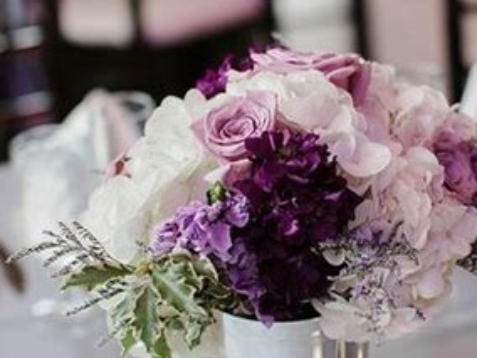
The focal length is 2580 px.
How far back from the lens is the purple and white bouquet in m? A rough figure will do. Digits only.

1.7

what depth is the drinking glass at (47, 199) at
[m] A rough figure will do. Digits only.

2.3

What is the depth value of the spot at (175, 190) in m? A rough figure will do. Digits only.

1.7

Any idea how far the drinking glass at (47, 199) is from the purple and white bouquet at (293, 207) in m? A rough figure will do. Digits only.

0.6

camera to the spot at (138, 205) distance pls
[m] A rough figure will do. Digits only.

1.7

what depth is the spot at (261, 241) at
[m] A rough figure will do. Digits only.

1.7

